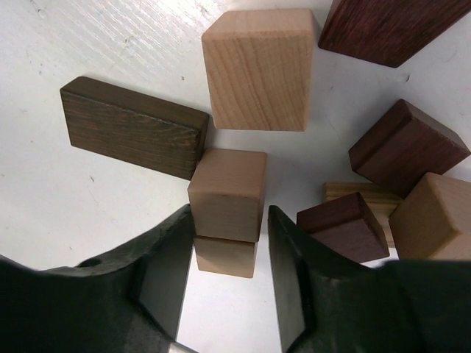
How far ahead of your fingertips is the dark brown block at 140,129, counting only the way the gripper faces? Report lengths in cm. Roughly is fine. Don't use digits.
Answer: One centimetre
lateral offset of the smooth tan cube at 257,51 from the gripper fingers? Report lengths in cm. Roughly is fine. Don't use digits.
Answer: Right: one centimetre
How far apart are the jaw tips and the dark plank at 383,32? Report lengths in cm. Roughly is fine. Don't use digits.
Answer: Ten centimetres
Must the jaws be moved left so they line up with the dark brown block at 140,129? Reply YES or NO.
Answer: YES
